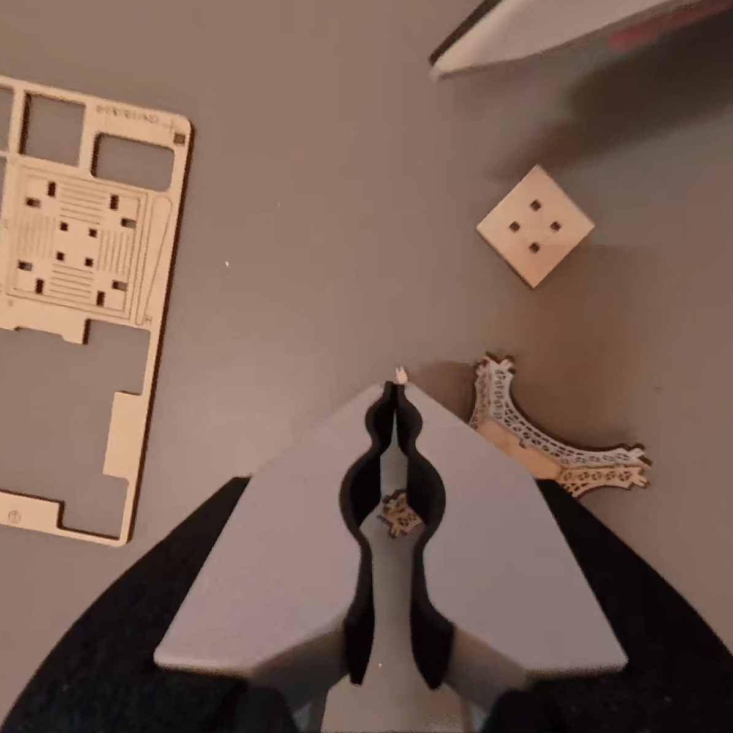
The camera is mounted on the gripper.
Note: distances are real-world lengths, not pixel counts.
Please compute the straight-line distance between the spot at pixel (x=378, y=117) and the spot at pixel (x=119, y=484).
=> 17.5 centimeters
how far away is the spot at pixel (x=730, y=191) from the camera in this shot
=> 19.4 centimeters
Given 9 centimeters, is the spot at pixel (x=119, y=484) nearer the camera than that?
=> no
